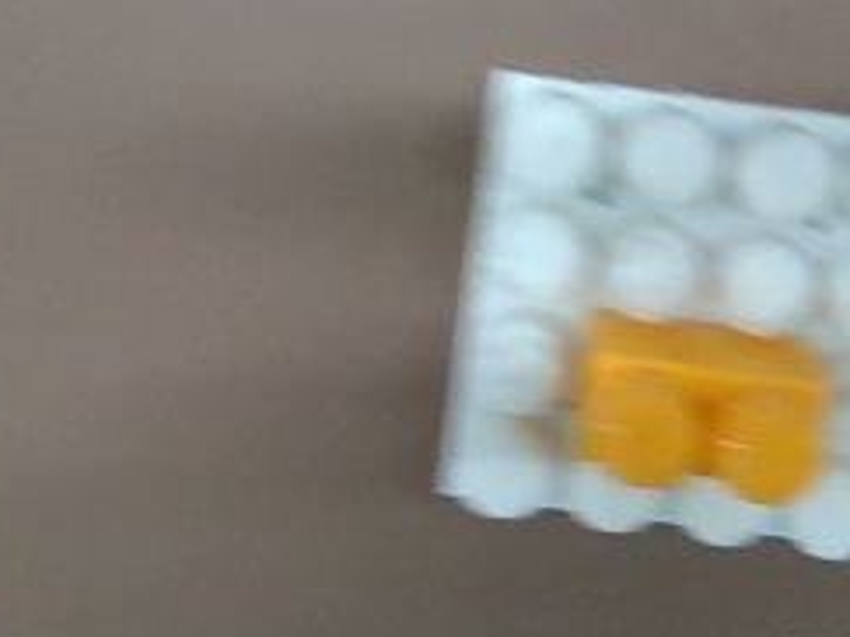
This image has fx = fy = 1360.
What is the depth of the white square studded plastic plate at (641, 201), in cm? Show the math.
Physical span ≈ 12.4 cm
Opposite edges: (673, 522), (727, 102)
Apparent span = sqrt((727 - 673)^2 + (522 - 102)^2) = 423 px
Distance = focal length * physical span / apparent span = 1360 * 12.4 / 423 = 39.9 cm
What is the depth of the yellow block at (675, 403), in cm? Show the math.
Physical span ≈ 6.4 cm
Opposite edges: (578, 389), (821, 425)
Apparent span = sqrt((821 - 578)^2 + (425 - 389)^2) = 246 px
Distance = focal length * physical span / apparent span = 1360 * 6.4 / 246 = 35.4 cm
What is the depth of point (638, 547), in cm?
41.3
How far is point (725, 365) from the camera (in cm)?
36.0
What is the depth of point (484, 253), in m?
0.373
